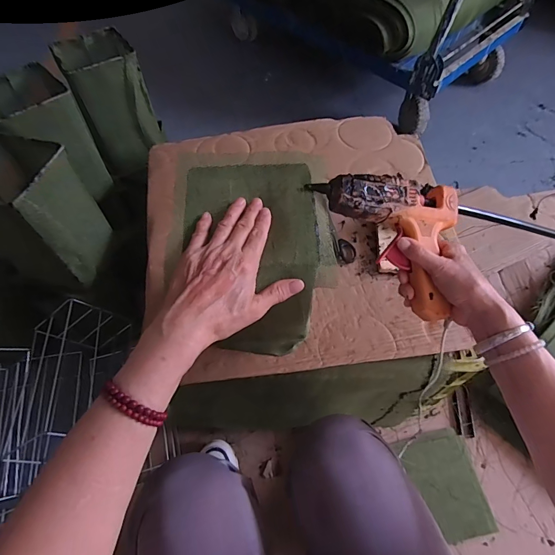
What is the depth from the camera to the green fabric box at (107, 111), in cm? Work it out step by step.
Opposite edges: (80, 36), (145, 169)
Real span across the line of sight ≈ 34.6 cm
Span in pixels = √((145 − 80)² + (169 − 36)²) = 148 px
Focal length ≈ 370 px
Depth = focal length × real span ÷ span in pixels = 370 × 34.6 ÷ 148 = 86.5 cm
